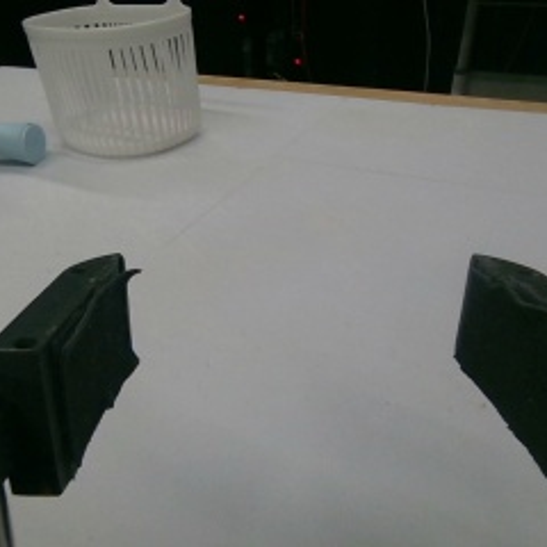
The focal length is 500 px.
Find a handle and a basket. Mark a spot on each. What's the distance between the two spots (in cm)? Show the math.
Handle: pixel (14, 142), depth ~ 37.2 cm
Basket: pixel (112, 51), depth ~ 33.0 cm
Offset across the image ~ 9.9 cm
Depth offset = 37.2 - 33.0 = 4.2 cm
Distance = sqrt(offset across the image**2 + depth offset**2) = sqrt(9.9**2 + 4.2**2) = 10.8 cm
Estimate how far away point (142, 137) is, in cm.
37.2
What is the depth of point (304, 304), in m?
0.229
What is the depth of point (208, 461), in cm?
16.6
